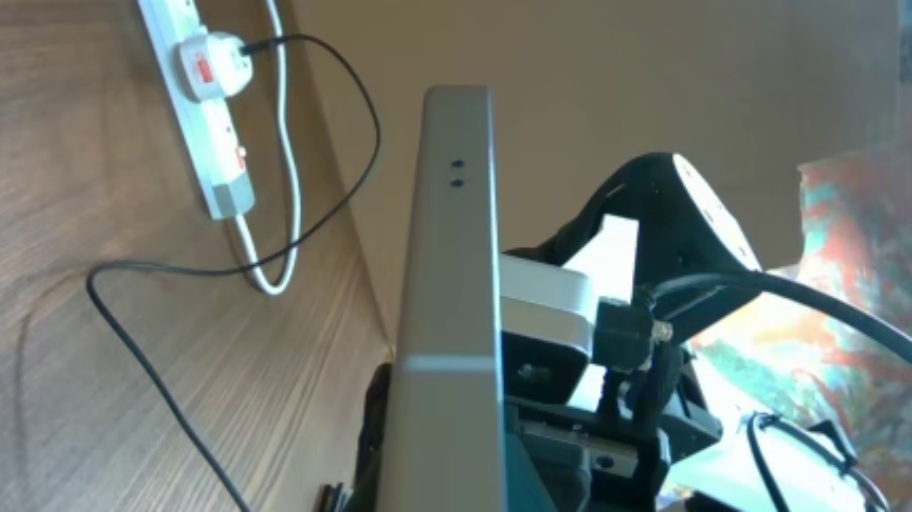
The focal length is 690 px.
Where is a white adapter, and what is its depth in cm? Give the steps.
Position in the image: (206, 66)
Edge pixels: (172, 100), (250, 74)
Span in the image = sqrt((250 - 172)^2 + (100 - 74)^2) = 82 px
True span ≈ 6.5 cm
Depth = focal length * true span / span in the image = 690 * 6.5 / 82 = 54.7 cm
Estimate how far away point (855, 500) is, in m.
0.414
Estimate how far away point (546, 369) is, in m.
0.196
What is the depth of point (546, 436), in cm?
21.8
